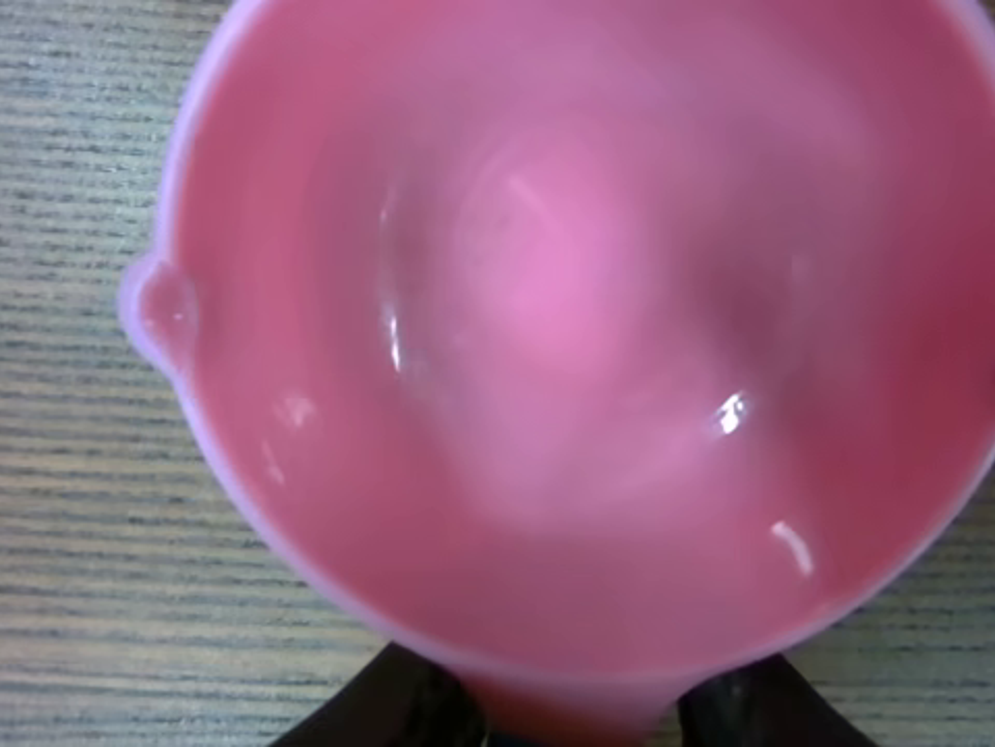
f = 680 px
Operator: I want to point straight at the pink scoop. In my camera view, up or down?
Robot: It's up.
Operator: Along the approach axis, how far is the pink scoop ahead of the jaws in centimetres?
Robot: Still 1.3 centimetres.
